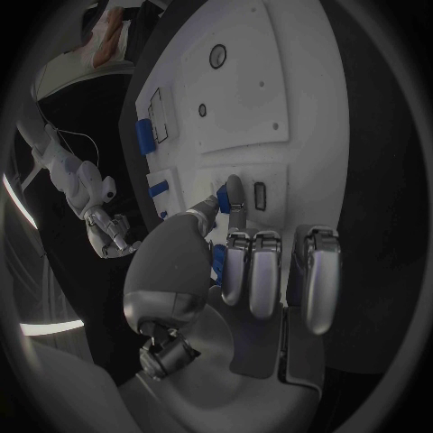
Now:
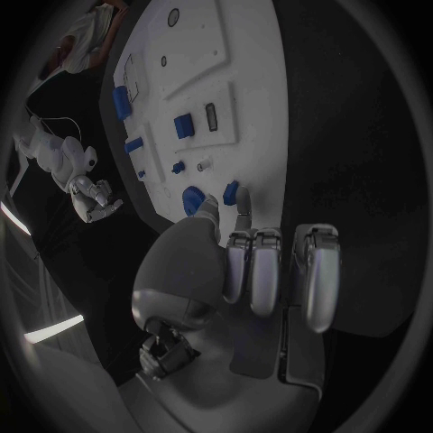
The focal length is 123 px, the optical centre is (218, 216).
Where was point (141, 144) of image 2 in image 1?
[166, 188]
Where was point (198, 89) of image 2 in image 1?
[244, 157]
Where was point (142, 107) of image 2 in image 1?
[169, 149]
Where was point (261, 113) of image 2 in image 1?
[314, 205]
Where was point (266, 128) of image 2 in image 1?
[316, 220]
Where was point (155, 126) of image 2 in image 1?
[184, 175]
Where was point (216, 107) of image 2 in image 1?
[267, 189]
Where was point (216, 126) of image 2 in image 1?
[265, 207]
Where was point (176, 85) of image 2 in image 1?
[218, 144]
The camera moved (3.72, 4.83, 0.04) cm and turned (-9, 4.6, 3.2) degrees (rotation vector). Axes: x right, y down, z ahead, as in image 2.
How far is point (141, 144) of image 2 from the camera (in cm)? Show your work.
Match in image 1: (166, 188)
Lens distortion: too large to triangulate
Depth ≈ 20.3 cm
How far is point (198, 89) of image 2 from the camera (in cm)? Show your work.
Match in image 1: (244, 157)
Lens distortion: too large to triangulate
Depth ≈ 11.0 cm
